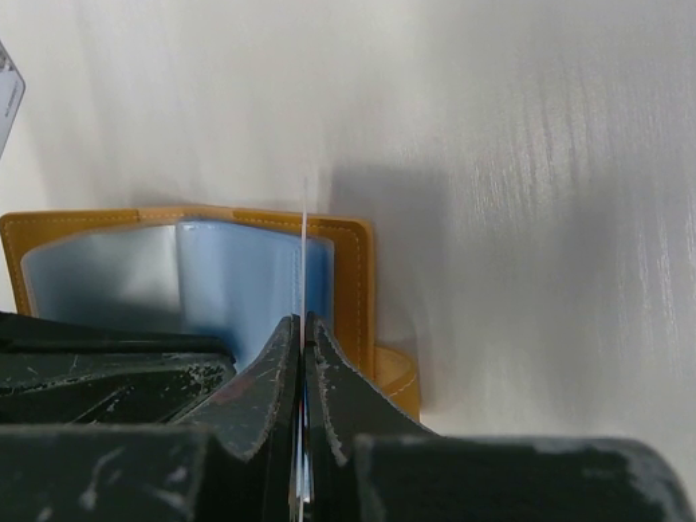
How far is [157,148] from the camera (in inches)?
8.12

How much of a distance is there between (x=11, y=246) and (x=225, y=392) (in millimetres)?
161

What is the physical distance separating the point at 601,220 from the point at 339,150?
0.075 metres

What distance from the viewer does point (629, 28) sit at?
0.115m

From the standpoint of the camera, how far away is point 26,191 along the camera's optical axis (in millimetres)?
273

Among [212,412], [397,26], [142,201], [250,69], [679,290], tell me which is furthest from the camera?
[142,201]

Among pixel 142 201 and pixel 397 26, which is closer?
pixel 397 26

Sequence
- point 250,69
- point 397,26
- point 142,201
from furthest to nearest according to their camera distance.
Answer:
point 142,201 → point 250,69 → point 397,26

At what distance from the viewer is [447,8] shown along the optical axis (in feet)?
0.439

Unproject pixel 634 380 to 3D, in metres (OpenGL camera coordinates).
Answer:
(0.069, -0.029, -0.131)

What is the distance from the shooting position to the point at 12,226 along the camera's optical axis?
0.198m

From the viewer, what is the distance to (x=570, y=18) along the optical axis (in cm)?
12.0

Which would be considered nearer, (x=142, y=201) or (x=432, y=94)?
(x=432, y=94)

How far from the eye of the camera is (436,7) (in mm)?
135

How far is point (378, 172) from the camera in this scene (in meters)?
0.155

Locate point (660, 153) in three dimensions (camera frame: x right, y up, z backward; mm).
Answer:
(68, 23, -117)

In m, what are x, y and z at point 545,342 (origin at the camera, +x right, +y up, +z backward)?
(0.051, -0.021, -0.140)

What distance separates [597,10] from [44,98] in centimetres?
23.9

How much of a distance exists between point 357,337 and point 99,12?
0.554 ft

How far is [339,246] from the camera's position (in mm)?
161

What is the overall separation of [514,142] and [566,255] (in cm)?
3.1

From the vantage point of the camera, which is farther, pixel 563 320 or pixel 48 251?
pixel 48 251

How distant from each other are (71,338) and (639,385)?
16.7 centimetres
